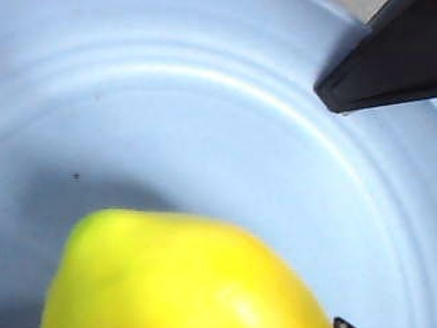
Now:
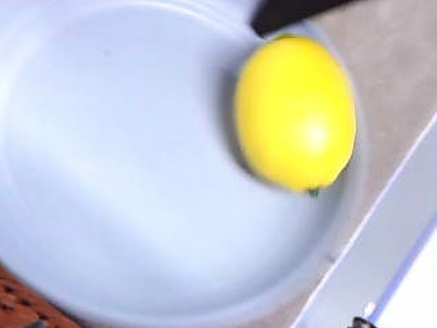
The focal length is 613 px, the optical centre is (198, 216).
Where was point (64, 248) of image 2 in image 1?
out of view
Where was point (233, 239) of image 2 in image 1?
out of view
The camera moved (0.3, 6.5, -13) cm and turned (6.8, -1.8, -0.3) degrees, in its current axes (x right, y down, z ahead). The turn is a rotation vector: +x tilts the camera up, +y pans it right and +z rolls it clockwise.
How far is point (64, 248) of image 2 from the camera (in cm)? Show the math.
Match in image 1: out of view, so can't triangulate
Estimated depth ≈ 35.2 cm
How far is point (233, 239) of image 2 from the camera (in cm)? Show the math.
Match in image 1: out of view, so can't triangulate
Estimated depth ≈ 38.1 cm
